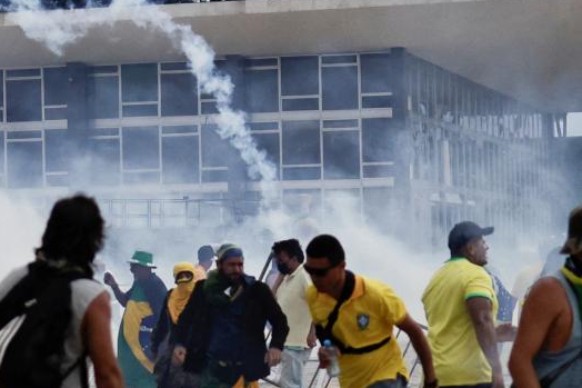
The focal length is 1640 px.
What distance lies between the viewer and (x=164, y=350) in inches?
524

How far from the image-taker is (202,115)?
1511 inches

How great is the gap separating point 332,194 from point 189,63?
463 cm

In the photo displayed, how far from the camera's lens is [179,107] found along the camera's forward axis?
38.7 meters

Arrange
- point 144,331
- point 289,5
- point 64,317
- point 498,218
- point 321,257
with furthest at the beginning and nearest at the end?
1. point 498,218
2. point 289,5
3. point 144,331
4. point 321,257
5. point 64,317

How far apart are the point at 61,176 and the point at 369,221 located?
293 inches

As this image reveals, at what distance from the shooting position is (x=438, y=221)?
3949 centimetres

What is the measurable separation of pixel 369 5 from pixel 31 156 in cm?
985

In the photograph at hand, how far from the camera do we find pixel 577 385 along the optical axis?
19.2ft

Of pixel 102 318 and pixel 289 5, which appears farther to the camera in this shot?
pixel 289 5

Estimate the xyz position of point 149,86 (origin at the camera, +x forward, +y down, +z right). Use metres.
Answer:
(38.83, -2.56, -3.36)

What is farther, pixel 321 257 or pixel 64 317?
pixel 321 257

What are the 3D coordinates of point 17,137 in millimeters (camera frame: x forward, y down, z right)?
(39560, -1376, -6652)

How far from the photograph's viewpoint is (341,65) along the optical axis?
38.8 m

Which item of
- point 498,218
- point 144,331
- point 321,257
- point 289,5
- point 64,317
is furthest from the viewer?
point 498,218

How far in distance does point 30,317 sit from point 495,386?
12.3 feet

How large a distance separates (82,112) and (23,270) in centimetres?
3434

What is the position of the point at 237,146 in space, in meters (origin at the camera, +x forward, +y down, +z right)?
(38.11, -1.11, -1.25)

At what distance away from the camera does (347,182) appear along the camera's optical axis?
37646mm

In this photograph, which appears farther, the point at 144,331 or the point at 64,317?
the point at 144,331

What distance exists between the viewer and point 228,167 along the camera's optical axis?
38.0 m

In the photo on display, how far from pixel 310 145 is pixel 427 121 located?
348cm

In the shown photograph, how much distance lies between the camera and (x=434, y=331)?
8.56 meters
